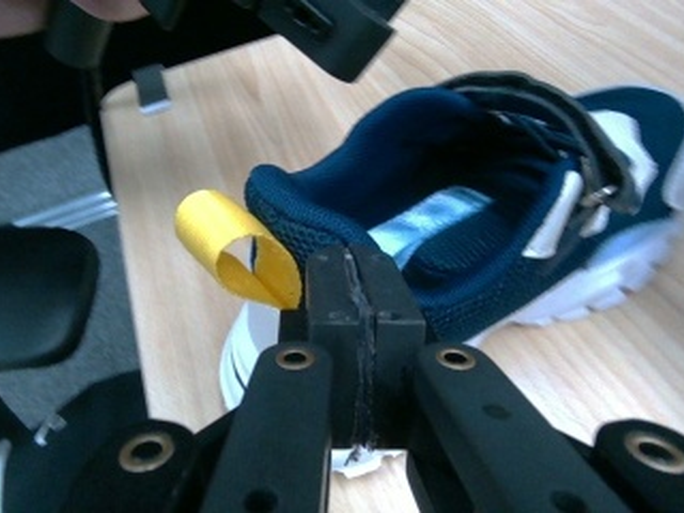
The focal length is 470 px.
Report the depth value at point <144, 95>. Give it in millimeters. Leave out the unit.
Answer:
311
Work out which of point <176, 398> and point <221, 75> is closer to the camera.
Answer:
point <176, 398>
Can you tell how far point <291, 114> is from the camera? Give it in millimeters. Leave out the unit.
Answer:
290
What's the range from the camera to point <608, 82>? Give it in millimeters. Leave out the unit.
Answer:
287
70 mm: is point <541, 214> farther than that from the camera? Yes or no?
Answer:
Yes.
Need depth of point <133, 157> from the camera. Give it in millimeters. Leave out the unit.
Answer:
278
Estimate, in the real 3D scene, the distance from point <133, 157> to point <144, 95>. Give it in millimeters. Leave out the unit.
Answer:
61
Estimate the true distance between point <176, 398> and point <291, 114>. Give it in millimeters. Leave out the unit.
Answer:
183
